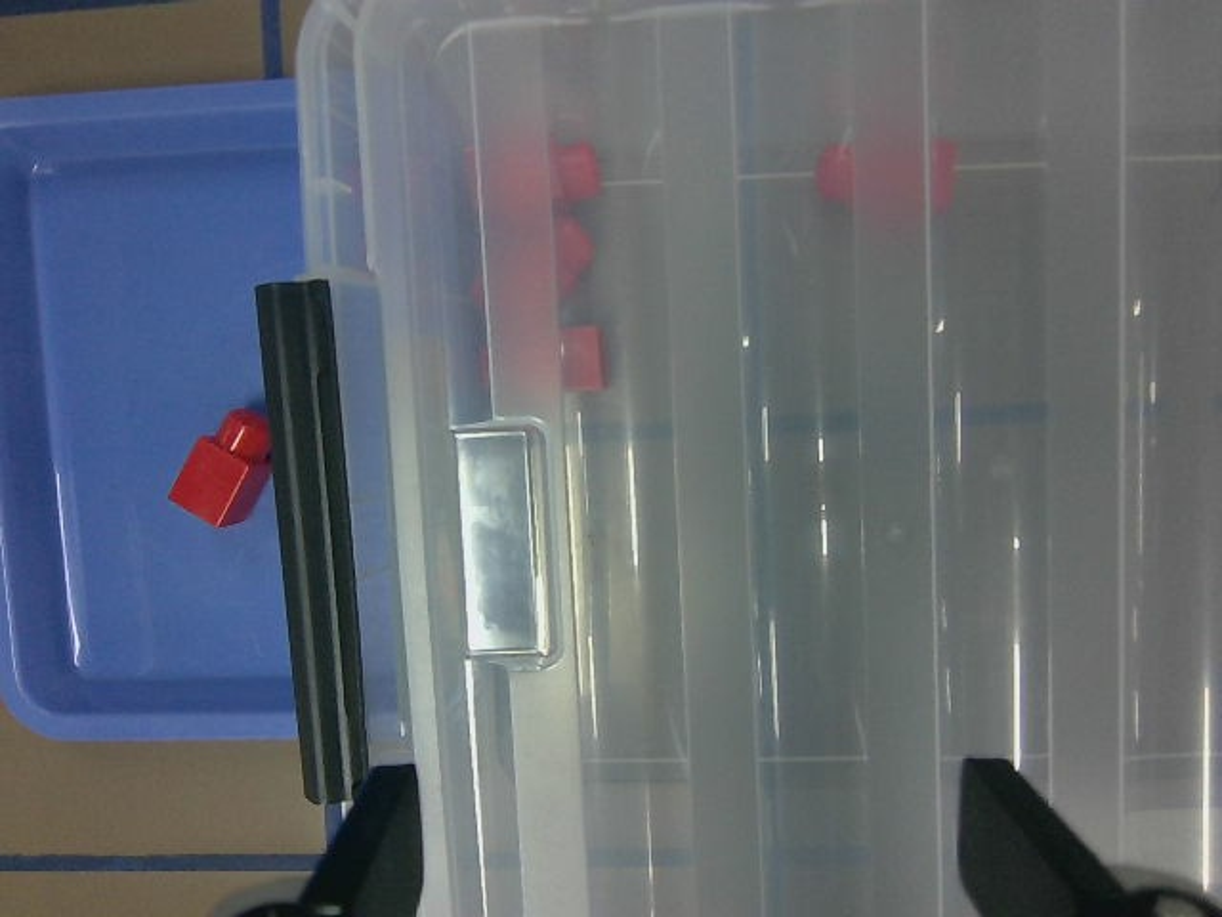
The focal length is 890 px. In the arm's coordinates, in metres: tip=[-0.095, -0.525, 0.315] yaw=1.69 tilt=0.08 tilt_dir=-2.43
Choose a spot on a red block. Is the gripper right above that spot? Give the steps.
Red block: at (220, 467)
Spot straight below the gripper: (669, 540)
Gap right in the picture ~ -0.227 m
Gap up in the picture ~ 0.045 m
Picture right, in the arm's axes = (cos(yaw), sin(yaw)) = (cos(1.69), sin(1.69)) = (-0.119, 0.993)
Picture up, in the arm's axes = (-sin(yaw), cos(yaw)) = (-0.993, -0.119)
Move = gap right * picture right + gap up * picture up = -0.227 * (-0.119, 0.993) + 0.045 * (-0.993, -0.119) = (-0.018, -0.231) m
New position = tip + move = (-0.095, -0.525) + (-0.018, -0.231) = (-0.113, -0.756) m
Length of the move = sqrt((-0.018)**2 + (-0.231)**2) = 0.232 m
Lined up (within 0.02 m)? 0.232 >= 0.02, so no
